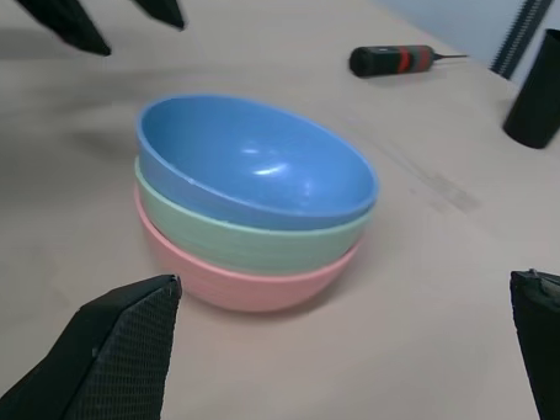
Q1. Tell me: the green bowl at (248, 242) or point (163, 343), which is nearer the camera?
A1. Looking at the green bowl at (248, 242) and point (163, 343), what sits nearer the lens is point (163, 343).

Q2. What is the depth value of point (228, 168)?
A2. Along the camera's viewing axis, point (228, 168) is 333mm out.

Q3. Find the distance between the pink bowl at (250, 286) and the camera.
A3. From the viewpoint of this photo, the pink bowl at (250, 286) is 251mm away.

